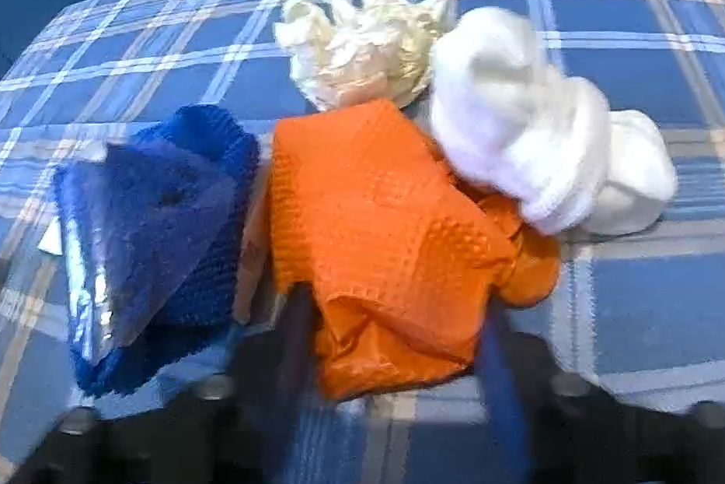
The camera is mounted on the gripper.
Query: which direction does the white cloth seen at (517, 128) need to be dragged to reach the orange cloth seen at (401, 254), right or left?
Result: left
Query: vertically in the picture, does the white cloth seen at (517, 128) go down or up to reach the orange cloth seen at (401, 254)?
Result: down
Query: Is the orange cloth seen at (401, 254) skinnier than 10 cm?
Result: Yes.
